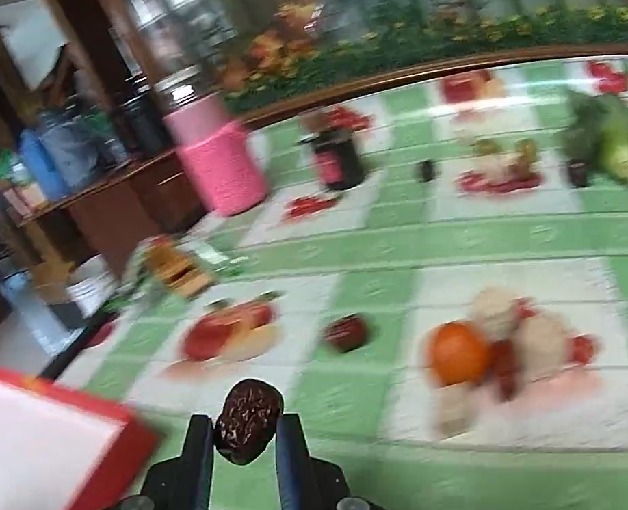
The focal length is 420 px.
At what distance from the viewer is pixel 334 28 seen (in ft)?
3.862

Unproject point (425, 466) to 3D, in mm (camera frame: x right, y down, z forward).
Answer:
(52, 89, 163)

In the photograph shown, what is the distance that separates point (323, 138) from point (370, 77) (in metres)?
0.864

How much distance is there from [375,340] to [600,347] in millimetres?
132

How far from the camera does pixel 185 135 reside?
459 millimetres

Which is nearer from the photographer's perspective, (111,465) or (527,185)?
(111,465)

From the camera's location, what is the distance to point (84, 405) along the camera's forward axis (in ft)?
0.766

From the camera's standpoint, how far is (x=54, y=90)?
1705 millimetres

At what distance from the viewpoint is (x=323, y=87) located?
4.088 feet

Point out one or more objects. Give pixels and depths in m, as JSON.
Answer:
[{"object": "table", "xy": [486, 461], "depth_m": 0.155}, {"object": "dark wrinkled date", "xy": [247, 430], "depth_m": 0.113}]

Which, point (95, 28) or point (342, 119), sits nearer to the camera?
point (342, 119)

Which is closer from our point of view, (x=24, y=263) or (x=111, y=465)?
(x=111, y=465)

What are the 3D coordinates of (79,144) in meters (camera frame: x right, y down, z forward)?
(-0.860, -0.454, 1.389)

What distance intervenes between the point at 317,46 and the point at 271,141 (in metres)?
0.775

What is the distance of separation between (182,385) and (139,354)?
0.075 m

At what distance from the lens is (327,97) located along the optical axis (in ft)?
3.953

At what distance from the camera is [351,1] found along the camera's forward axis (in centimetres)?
111.2

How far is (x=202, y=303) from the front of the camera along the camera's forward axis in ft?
1.140
